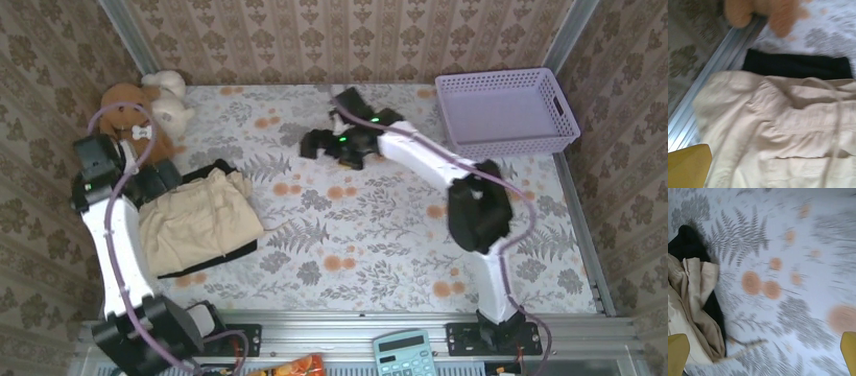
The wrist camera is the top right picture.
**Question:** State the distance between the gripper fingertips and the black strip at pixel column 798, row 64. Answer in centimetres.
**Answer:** About 21.9 centimetres.

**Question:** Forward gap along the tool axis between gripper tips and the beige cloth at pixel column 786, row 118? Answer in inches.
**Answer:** 4.0 inches more.

